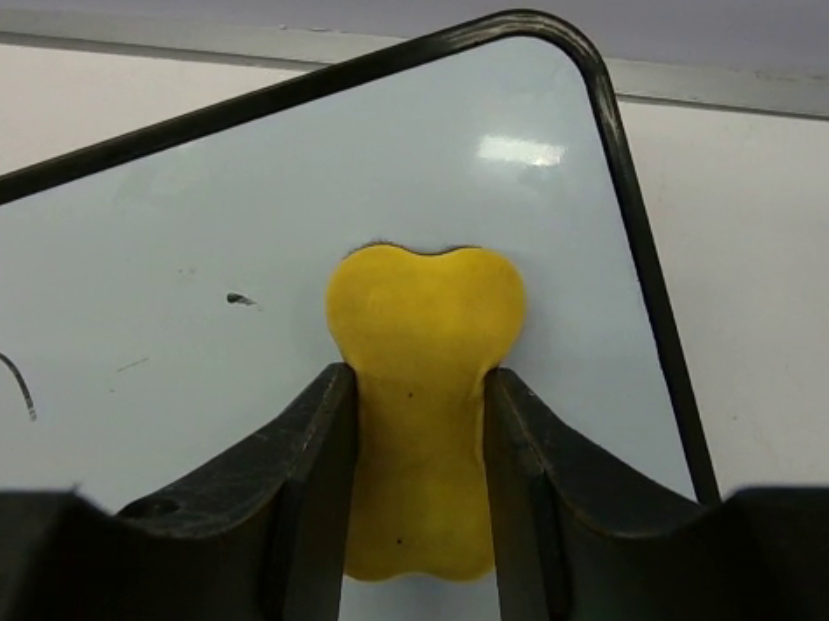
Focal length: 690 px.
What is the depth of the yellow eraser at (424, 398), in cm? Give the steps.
True span ≈ 6.6 cm
Edges: (424, 254), (424, 572)
Apparent span = 572 − 254 = 318 px
Depth = focal length × true span / apparent span = 690 × 6.6 / 318 = 14.3 cm
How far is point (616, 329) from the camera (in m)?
0.158
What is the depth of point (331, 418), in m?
0.108
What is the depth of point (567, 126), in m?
0.148
